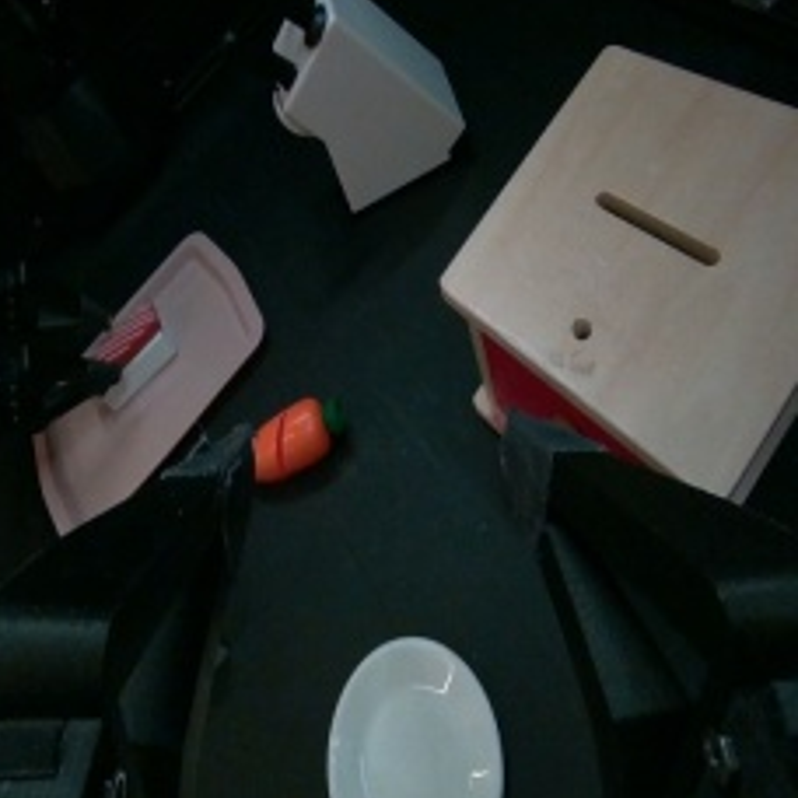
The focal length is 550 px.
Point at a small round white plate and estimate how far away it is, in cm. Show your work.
Position in the image: (421, 740)
Opposite edges: (330, 733), (498, 733)
Size in pixels = 498 - 330 = 168 px
Real size ≈ 9.5 cm
Distance from the camera = focal length * real size / size in pixels = 550 * 9.5 / 168 = 31.1 cm
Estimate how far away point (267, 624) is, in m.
0.369
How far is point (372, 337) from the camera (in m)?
0.424
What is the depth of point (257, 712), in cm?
35.0
